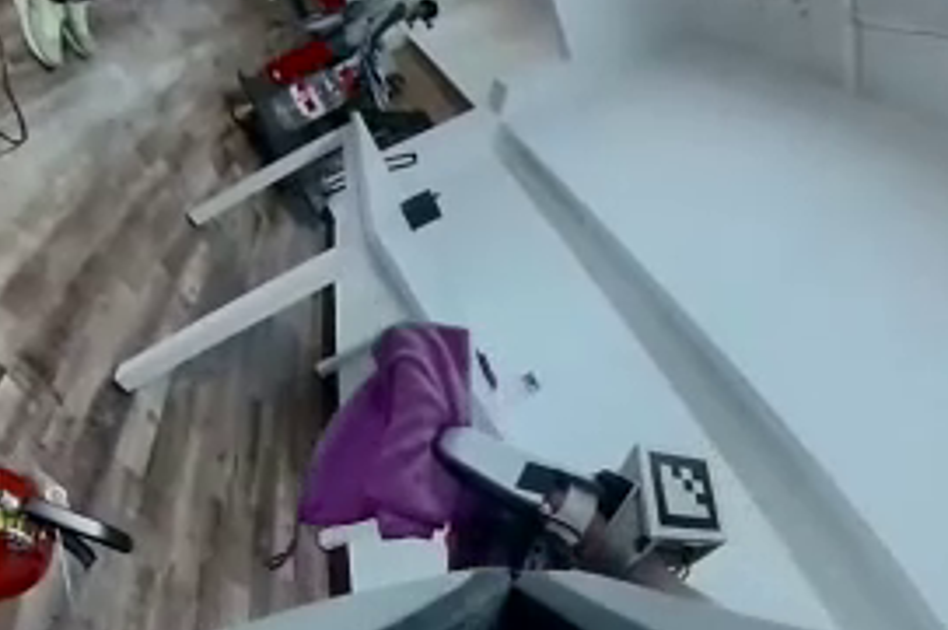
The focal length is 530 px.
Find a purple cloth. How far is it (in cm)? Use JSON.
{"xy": [372, 470], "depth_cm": 31.1}
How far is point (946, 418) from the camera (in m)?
1.15
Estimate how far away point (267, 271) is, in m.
2.34
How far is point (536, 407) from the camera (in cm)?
185.6
